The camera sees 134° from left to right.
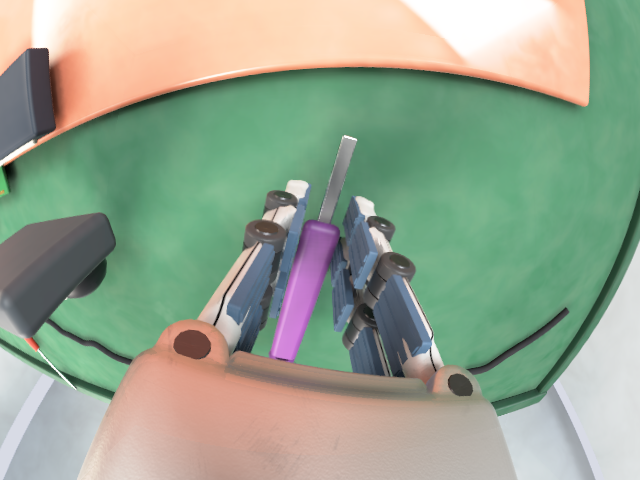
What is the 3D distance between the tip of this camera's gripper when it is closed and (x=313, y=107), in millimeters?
87

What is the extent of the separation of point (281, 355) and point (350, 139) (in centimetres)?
17.2

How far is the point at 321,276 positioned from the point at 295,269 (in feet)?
0.054

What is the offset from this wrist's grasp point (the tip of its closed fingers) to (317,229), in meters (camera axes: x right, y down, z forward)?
(-0.002, -0.006, 0.002)

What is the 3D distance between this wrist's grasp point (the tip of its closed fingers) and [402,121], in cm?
9.8

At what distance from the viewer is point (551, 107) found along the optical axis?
14.6cm

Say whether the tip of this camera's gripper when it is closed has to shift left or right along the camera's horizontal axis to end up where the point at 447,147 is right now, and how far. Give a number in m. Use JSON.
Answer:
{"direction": "right", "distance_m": 0.090}

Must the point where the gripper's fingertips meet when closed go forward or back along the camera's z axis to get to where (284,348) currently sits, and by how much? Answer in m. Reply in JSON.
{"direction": "forward", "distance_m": 0.055}

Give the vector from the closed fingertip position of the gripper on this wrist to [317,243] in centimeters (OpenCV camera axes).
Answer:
(-0.2, 0.2, 0.6)

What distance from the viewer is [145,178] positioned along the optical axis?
0.186m

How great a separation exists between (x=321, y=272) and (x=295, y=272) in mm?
16

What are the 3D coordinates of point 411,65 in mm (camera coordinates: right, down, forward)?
(56, -106, 137)

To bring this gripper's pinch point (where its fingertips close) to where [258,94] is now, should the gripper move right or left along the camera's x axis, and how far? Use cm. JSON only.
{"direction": "left", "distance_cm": 4.0}

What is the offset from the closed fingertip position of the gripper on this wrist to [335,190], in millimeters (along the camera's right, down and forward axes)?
(8, -27, -4)

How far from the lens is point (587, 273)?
0.225m

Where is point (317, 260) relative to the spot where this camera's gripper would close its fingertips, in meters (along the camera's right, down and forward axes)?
(-0.002, 0.012, 0.012)

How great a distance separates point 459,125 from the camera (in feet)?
0.535

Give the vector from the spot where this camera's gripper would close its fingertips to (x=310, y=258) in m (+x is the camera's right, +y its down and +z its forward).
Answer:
(-0.006, 0.010, 0.011)

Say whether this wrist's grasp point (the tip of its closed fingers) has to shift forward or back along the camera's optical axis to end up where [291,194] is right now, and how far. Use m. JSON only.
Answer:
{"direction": "back", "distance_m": 0.020}

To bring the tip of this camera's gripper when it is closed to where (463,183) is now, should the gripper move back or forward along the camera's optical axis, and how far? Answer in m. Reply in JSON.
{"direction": "forward", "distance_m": 0.035}
